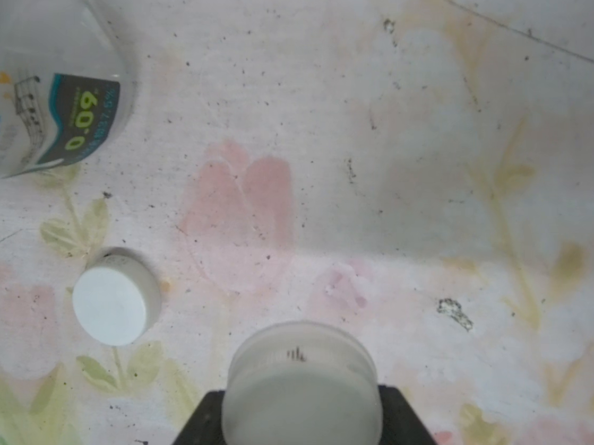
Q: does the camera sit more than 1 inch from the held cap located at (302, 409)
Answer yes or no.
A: yes
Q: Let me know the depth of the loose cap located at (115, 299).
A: 6.7 inches
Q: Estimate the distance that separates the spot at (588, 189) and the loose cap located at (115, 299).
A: 8.2 inches
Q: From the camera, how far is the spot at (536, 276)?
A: 5.9 inches
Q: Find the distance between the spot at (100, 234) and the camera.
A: 7.0 inches
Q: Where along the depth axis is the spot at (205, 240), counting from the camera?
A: 6.6 inches
